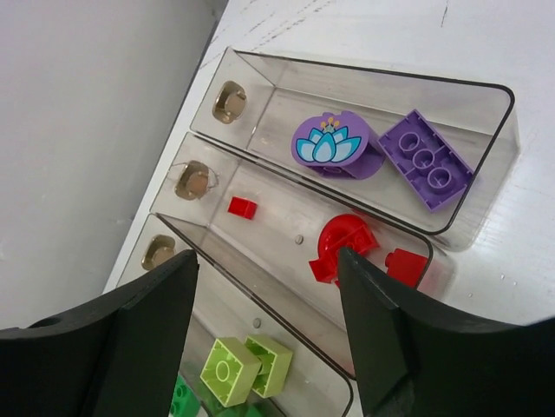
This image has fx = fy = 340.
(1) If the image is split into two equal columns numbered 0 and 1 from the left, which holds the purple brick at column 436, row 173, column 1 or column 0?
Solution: column 1
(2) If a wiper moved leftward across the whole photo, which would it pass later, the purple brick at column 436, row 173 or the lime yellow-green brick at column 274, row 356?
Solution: the lime yellow-green brick
